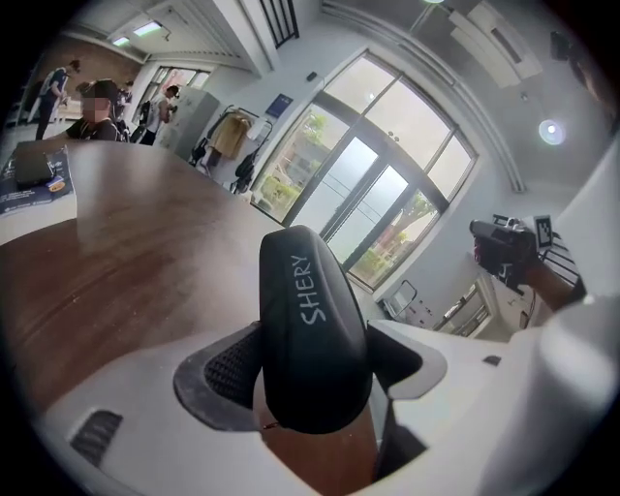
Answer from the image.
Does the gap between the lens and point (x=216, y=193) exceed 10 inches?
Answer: Yes
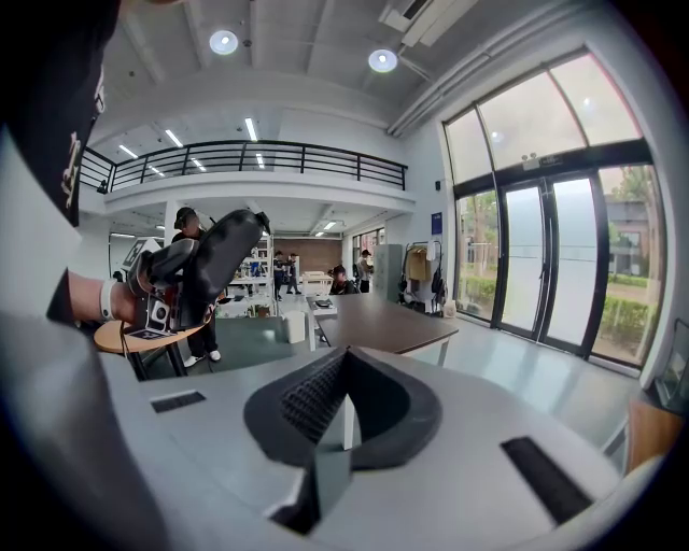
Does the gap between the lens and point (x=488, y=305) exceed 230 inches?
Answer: No
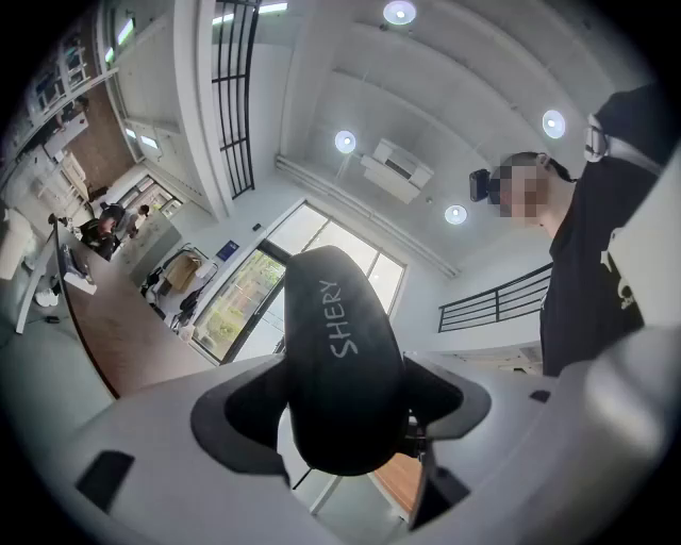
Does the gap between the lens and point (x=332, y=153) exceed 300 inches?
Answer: No
